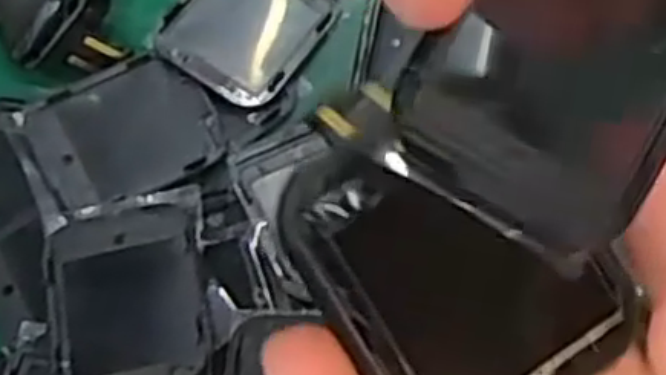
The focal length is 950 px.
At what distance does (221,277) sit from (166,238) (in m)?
0.015

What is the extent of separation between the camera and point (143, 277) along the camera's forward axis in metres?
0.209

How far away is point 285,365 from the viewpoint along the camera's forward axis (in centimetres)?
11.5

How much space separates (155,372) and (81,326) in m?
0.020

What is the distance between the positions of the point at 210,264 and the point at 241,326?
16mm

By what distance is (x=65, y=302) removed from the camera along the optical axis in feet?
0.686

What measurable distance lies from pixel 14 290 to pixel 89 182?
0.093ft

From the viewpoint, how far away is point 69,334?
0.207m

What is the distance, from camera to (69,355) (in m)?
0.205

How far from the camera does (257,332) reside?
205 mm

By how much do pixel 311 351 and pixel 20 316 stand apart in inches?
4.62

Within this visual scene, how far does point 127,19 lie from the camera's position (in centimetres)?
24.4

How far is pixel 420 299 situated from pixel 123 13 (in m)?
0.147

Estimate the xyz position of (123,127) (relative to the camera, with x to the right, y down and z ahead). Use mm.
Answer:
(-48, -14, 229)

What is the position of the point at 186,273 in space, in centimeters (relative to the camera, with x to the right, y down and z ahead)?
(-3.1, 1.8, 20.8)

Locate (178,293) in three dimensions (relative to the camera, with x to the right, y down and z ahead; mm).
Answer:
(-32, 22, 206)

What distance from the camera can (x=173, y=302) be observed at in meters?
0.205

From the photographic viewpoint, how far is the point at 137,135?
0.227 meters
